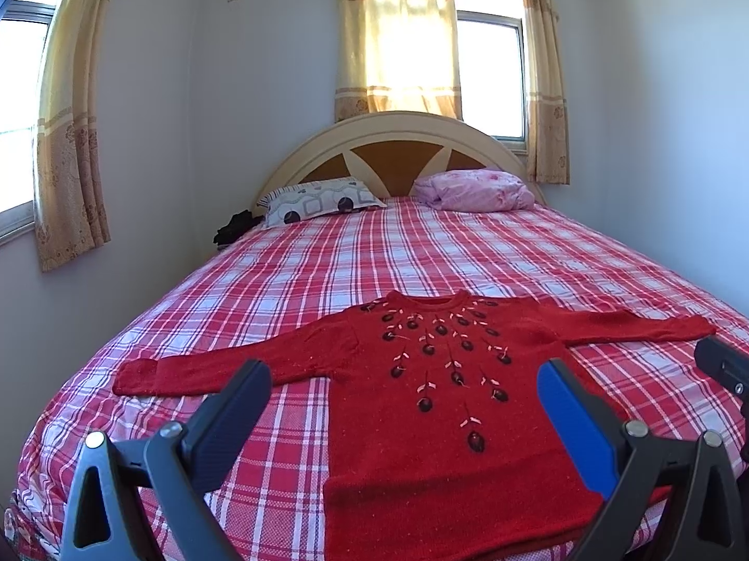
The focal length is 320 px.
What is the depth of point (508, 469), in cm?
27.4
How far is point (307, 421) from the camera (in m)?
0.360
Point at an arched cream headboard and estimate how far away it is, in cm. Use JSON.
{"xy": [386, 149], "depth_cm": 184.9}
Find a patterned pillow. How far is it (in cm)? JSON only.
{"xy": [294, 203], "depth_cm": 144.6}
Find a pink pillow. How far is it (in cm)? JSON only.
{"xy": [456, 189], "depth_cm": 151.4}
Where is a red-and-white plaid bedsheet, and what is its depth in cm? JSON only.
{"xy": [283, 278], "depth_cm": 80.8}
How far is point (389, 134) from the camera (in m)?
1.818
